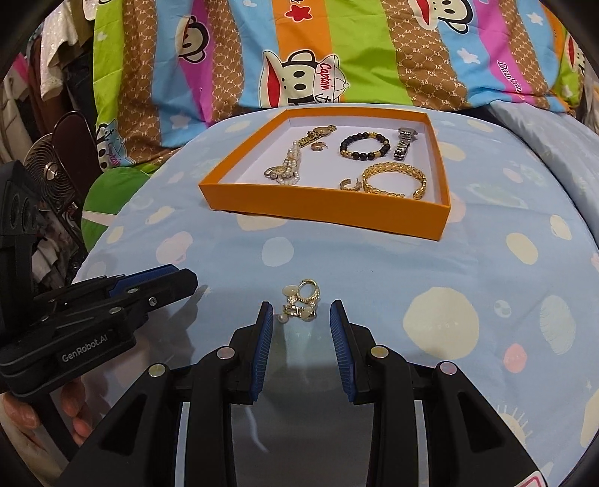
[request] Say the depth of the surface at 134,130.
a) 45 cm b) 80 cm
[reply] a
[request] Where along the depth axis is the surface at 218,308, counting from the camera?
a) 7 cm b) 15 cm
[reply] b
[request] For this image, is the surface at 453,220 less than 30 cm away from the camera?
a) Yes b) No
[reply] a
